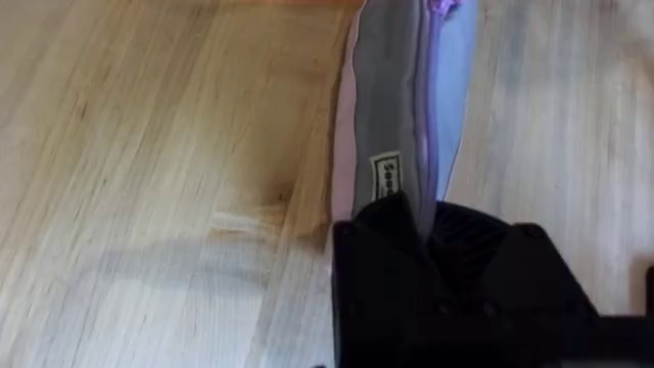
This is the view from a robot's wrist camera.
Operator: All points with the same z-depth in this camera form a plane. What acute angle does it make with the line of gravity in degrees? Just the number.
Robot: 73
